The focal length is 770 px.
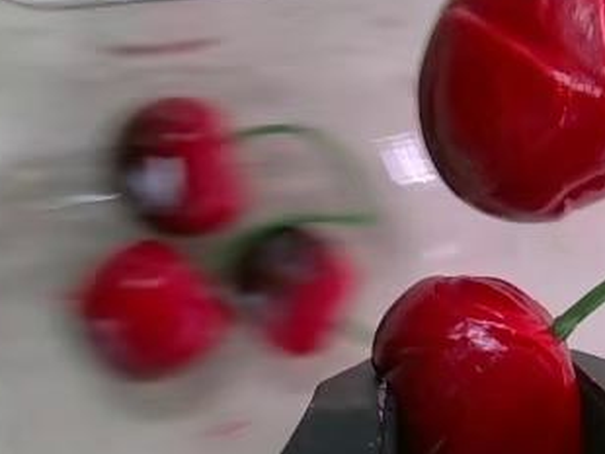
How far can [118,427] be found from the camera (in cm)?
18.6

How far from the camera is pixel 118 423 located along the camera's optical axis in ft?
0.61

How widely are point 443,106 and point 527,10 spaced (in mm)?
13

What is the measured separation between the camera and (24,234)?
18.8cm

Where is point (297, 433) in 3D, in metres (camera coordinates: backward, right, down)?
(-0.076, -0.001, 0.021)

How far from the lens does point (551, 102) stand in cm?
7.8

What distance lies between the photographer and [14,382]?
18.4 centimetres

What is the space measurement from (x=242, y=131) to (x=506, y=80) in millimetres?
123

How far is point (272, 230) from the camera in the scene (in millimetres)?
187

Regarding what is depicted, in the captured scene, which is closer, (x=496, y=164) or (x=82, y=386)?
(x=496, y=164)

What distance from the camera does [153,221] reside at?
0.18 meters

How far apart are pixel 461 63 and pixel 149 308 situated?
0.366 ft

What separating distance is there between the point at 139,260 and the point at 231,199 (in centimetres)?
2.5

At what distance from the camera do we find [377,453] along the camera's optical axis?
7.1 cm

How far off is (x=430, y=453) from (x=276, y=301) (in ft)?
0.34

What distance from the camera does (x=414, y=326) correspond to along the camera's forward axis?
85 millimetres

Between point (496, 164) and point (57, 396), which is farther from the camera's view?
point (57, 396)

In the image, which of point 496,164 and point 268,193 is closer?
point 496,164

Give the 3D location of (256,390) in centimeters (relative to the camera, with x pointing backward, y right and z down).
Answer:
(-19.3, -1.1, 4.1)

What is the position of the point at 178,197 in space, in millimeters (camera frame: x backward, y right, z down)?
(-182, -28, -6)
